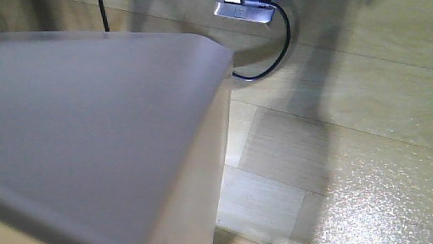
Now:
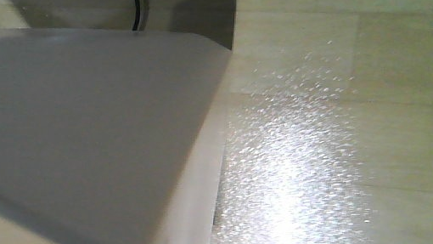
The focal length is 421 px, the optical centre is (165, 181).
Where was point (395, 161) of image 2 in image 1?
out of view
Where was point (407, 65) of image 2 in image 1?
out of view
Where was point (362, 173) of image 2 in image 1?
out of view
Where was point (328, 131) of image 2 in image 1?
out of view
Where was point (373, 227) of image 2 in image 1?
out of view
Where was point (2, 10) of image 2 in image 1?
[163, 30]
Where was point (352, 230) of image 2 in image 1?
out of view
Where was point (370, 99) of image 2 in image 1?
out of view
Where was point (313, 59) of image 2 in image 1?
out of view
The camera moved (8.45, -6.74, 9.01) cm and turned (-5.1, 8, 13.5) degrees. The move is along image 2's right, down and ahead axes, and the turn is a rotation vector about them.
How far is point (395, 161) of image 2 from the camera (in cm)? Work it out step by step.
Same point in image 1: out of view, so can't triangulate
Estimated depth: about 64.4 cm
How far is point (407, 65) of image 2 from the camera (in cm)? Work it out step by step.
Same point in image 1: out of view, so can't triangulate
Estimated depth: about 62.8 cm
